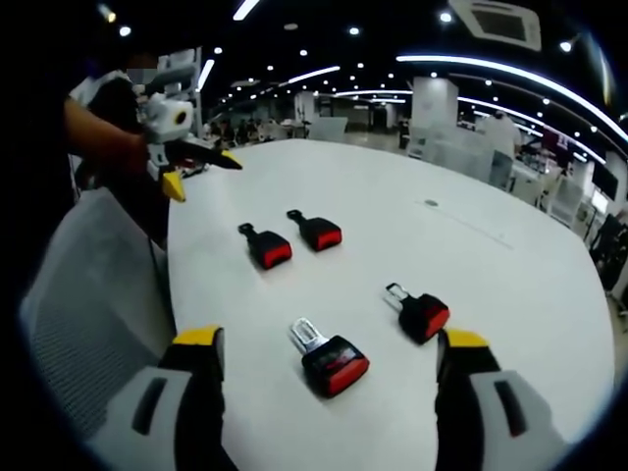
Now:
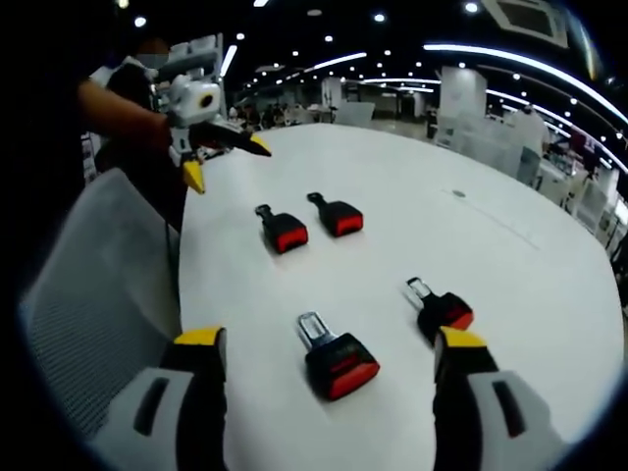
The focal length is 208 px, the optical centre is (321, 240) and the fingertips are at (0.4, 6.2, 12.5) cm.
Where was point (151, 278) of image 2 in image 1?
[138, 296]
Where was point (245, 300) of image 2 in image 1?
[238, 313]
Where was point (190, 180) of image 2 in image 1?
[171, 190]
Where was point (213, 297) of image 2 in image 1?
[206, 311]
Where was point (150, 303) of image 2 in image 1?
[137, 320]
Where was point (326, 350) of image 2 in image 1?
[319, 352]
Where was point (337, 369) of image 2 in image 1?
[331, 367]
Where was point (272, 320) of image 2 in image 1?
[265, 329]
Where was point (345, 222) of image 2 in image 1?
[325, 237]
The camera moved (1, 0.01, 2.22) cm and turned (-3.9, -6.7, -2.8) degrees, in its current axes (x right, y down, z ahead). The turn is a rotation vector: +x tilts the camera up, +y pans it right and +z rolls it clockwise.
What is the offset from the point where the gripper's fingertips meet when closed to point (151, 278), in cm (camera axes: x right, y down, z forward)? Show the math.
Match in image 1: (138, 296)
Lens distortion: too large to triangulate
Depth ~ 21.1 cm
Right of the camera ~ -23.3 cm
Down from the camera ~ 5.3 cm
From the fingertips = (right, down, depth) - fingertips = (-23.3, 5.3, 21.1) - (0.4, 6.2, 12.5) = (-23.7, -0.9, 8.6) cm
Between the fingers? no
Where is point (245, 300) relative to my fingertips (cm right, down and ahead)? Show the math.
Match in image 1: (238, 313)
Lens distortion: too large to triangulate
Depth ~ 22.4 cm
Right of the camera ~ -8.8 cm
Down from the camera ~ 7.1 cm
From the fingertips = (right, down, depth) - fingertips = (-8.8, 7.1, 22.4) - (0.4, 6.2, 12.5) = (-9.2, 0.9, 9.9) cm
Between the fingers? no
